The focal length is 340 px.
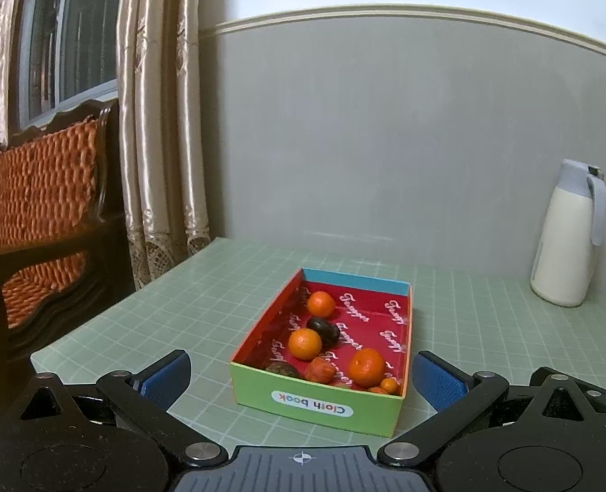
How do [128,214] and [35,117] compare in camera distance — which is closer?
[128,214]

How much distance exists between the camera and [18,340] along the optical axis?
0.533 meters

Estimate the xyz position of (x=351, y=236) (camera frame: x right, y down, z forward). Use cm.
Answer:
(10.7, -2.2, 74.6)

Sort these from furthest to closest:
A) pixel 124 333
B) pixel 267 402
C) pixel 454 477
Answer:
pixel 124 333
pixel 267 402
pixel 454 477

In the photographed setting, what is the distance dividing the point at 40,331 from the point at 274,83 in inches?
31.18

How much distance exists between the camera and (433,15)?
21.13 inches

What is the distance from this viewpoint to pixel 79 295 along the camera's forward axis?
2.410 ft

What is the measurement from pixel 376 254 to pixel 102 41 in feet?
4.683

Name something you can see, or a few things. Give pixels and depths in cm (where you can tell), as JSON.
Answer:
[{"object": "dark bumpy fruit", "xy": [283, 370]}, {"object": "reddish fruit", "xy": [320, 370], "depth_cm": 34.4}, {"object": "green gridded table", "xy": [507, 317], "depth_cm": 47.1}, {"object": "grey wall", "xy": [394, 140], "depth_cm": 65.1}, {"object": "open cardboard box", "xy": [317, 405], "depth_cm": 28.2}]

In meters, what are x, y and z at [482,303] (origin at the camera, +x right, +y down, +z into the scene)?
(0.305, 0.093, 0.515)

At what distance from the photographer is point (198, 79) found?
27.61 inches

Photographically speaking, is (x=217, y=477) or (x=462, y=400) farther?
(x=462, y=400)

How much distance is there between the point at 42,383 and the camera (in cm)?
7.1

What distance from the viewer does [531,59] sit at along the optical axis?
19.18 inches

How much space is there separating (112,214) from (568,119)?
108.9cm

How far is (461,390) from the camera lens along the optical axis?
0.092 m

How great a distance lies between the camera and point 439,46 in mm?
556

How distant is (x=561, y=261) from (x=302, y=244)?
56.1 centimetres
